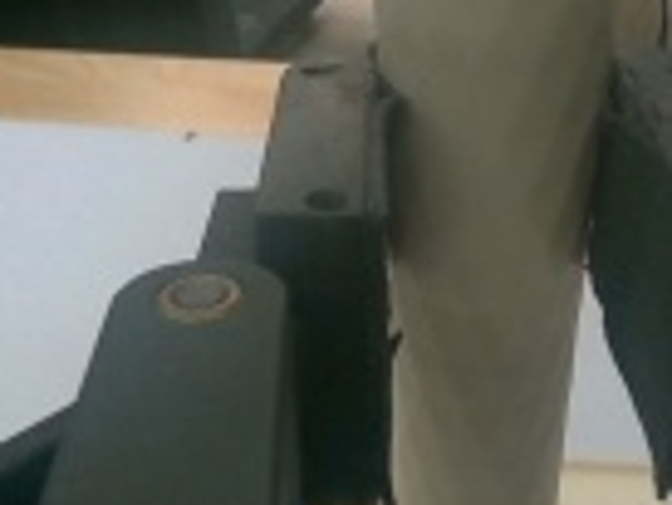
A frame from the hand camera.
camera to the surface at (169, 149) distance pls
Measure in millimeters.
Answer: Approx. 441 millimeters
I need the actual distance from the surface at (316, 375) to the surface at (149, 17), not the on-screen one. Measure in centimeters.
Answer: Approx. 157.4 centimeters
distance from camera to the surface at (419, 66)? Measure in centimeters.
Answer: Approx. 9.1 centimeters
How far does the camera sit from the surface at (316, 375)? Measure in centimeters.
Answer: Approx. 8.1 centimeters
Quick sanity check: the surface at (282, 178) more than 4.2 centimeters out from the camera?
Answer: Yes
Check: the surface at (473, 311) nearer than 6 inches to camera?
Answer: Yes
